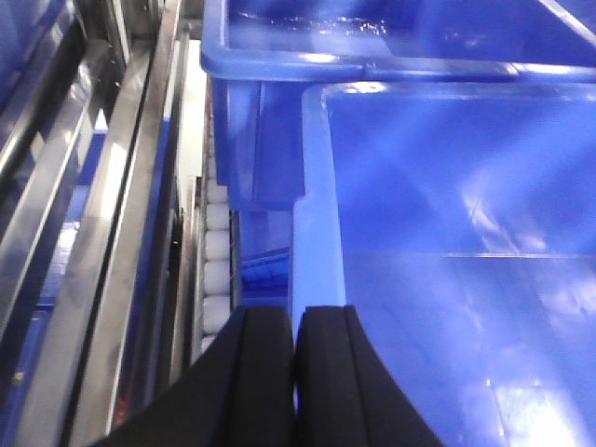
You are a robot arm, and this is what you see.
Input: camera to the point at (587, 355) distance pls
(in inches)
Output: I'd say 14.7 inches.
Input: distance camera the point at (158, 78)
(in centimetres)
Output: Close to 65.5 centimetres.
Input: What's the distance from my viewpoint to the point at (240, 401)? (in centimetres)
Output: I'd say 8.1 centimetres.
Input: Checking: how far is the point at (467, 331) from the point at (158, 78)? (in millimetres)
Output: Estimated: 507 millimetres.
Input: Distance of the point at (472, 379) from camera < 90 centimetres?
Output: yes
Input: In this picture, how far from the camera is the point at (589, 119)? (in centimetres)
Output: Somewhere near 33.6 centimetres.
